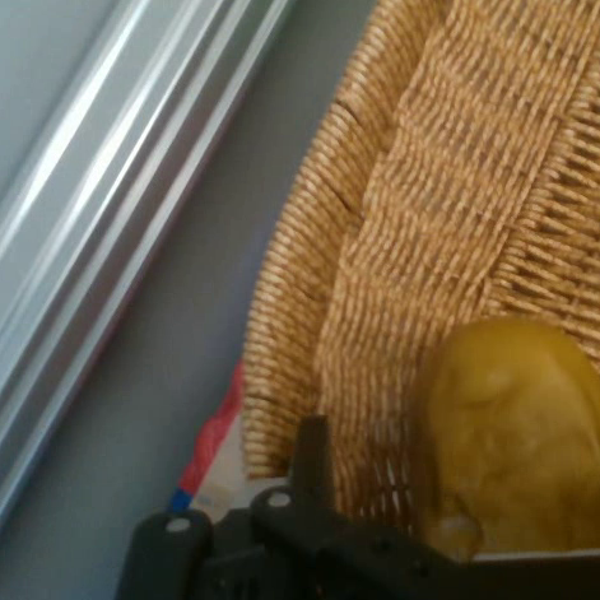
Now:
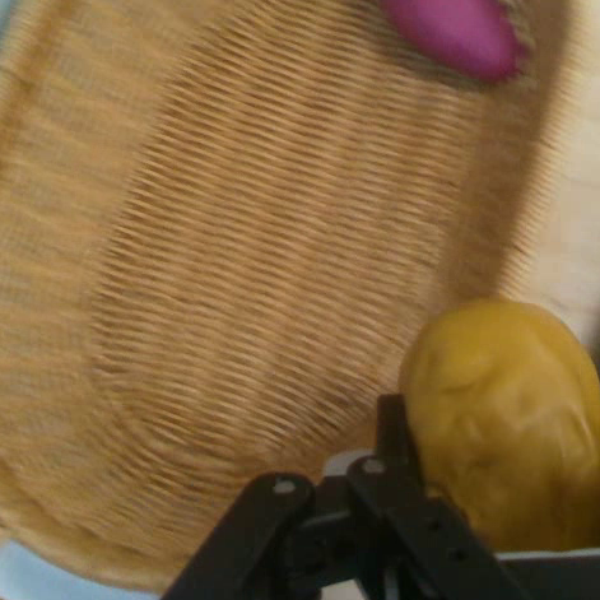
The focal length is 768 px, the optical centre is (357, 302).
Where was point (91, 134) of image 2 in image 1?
[497, 90]
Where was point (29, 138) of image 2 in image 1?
[423, 83]
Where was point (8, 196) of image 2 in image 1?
[379, 177]
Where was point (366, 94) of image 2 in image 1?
out of view
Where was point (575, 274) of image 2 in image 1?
out of view
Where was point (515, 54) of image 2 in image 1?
out of view
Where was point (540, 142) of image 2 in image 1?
out of view
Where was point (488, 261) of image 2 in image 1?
out of view
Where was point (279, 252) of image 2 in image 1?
out of view
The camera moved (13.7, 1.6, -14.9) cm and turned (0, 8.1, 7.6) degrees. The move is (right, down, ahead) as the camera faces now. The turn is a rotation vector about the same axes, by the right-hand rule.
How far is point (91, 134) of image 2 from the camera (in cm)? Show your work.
In image 1: (497, 90)
Lens distortion: small
With the camera's turn undone = (497, 90) rotated by (0, -8.1, -7.6) degrees = (359, 83)
Shift in x = 359 - 91 = 268 px
Pixels from centre = 359 - 357 = 2 px
Depth = (focal length * move right - pixels from centre * move ahead) / shift = (768 * 13.7 - 2 * (-14.9)) / 268 = (10521.6 - (-29.8)) / 268 = 10551.4 / 268 = 39.4 cm
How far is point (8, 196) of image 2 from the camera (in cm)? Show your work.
In image 1: (379, 177)
Lens distortion: small
With the camera's turn undone = (379, 177) rotated by (0, -8.1, -7.6) degrees = (253, 181)
Shift in x = 253 - 8 = 245 px
Pixels from centre = 253 - 357 = -104 px
Depth = (focal length * move right - pixels from centre * move ahead) / shift = (768 * 13.7 - (-104) * (-14.9)) / 245 = (10521.6 - 1549.6) / 245 = 8972 / 245 = 36.6 cm
